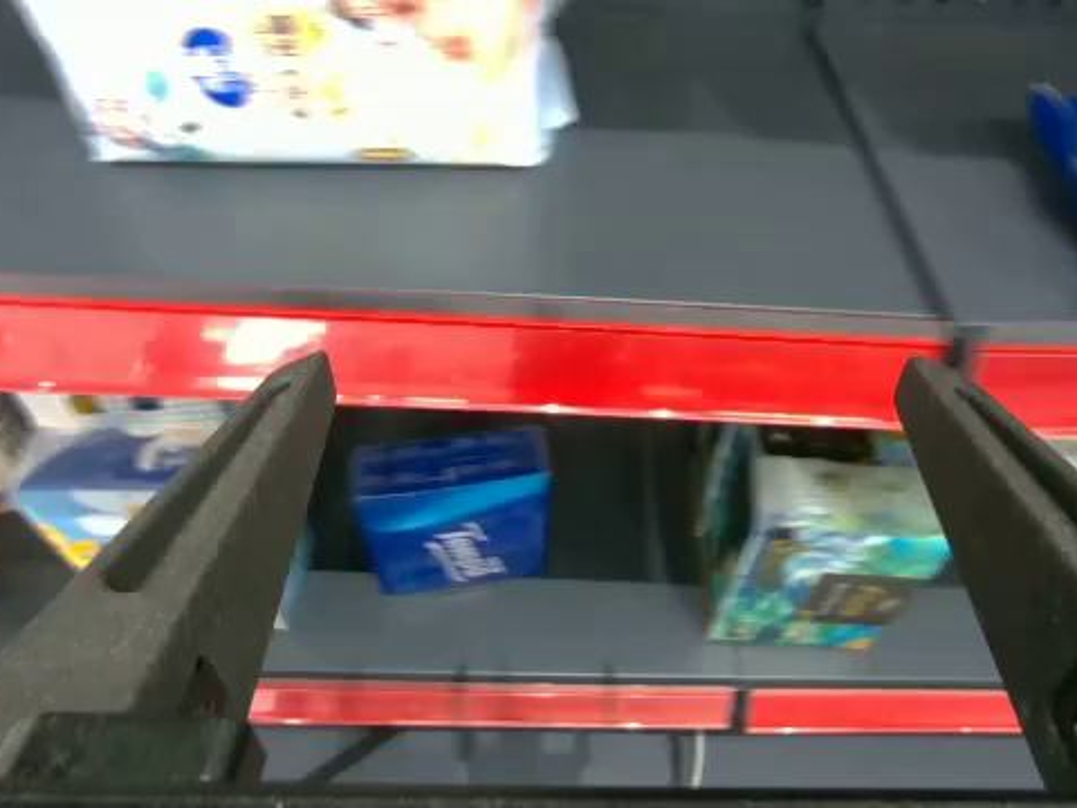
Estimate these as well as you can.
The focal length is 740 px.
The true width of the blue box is 14 centimetres.
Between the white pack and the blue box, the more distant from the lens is the blue box.
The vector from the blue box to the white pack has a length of 33 centimetres.
